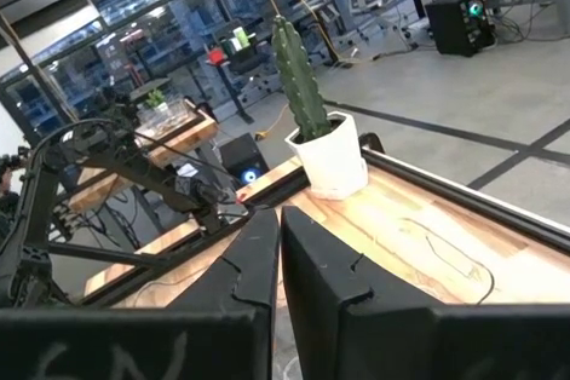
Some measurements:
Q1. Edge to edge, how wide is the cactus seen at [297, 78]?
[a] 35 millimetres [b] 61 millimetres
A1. b

